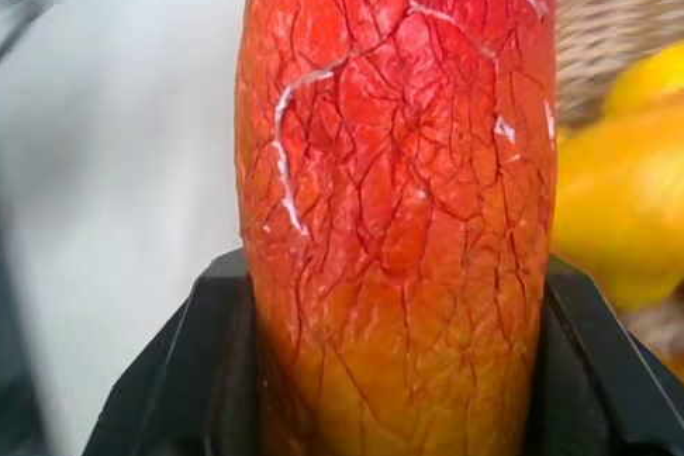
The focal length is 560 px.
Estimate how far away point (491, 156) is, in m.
0.06
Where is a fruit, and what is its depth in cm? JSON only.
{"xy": [397, 65], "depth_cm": 6.2}
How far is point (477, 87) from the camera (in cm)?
6.4
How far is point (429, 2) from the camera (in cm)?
6.3
